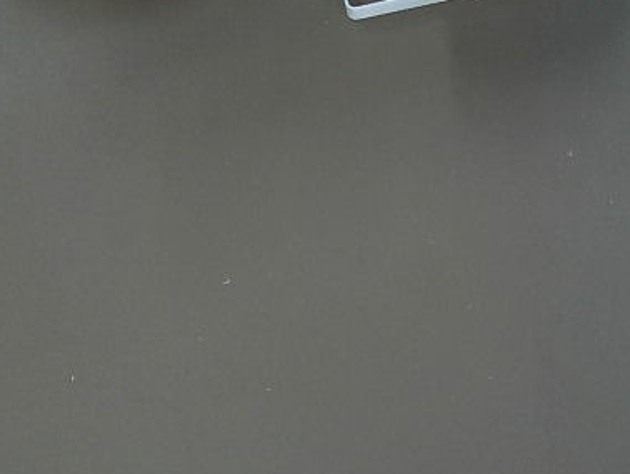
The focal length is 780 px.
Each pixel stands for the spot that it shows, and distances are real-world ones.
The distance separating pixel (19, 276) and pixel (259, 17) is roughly 19.6cm.
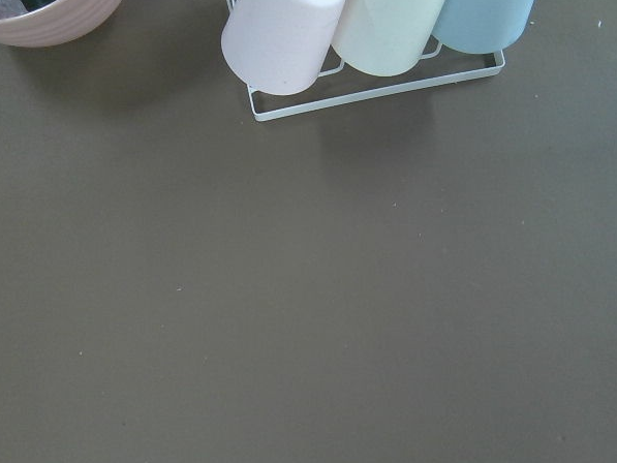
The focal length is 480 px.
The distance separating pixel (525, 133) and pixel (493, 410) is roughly 23.8cm.
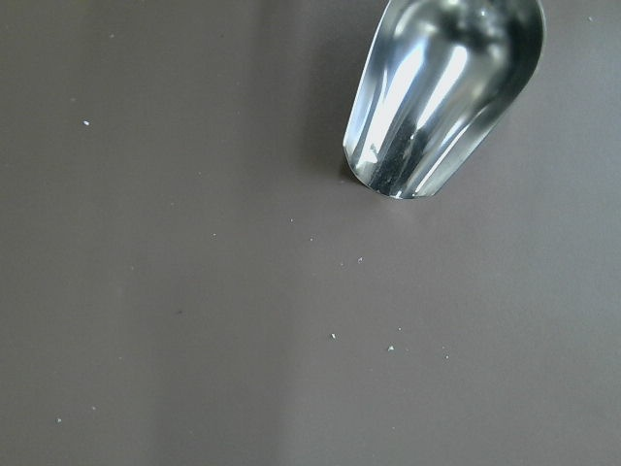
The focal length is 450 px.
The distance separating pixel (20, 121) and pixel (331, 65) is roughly 22.2cm.
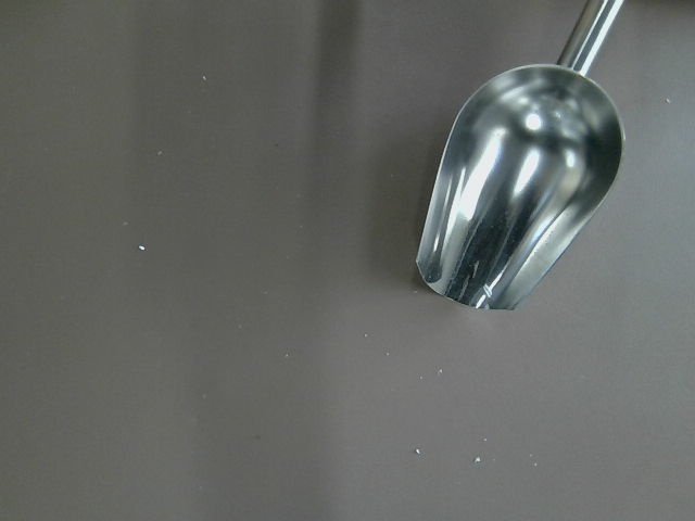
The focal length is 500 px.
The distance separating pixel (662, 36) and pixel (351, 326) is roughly 27.4cm.
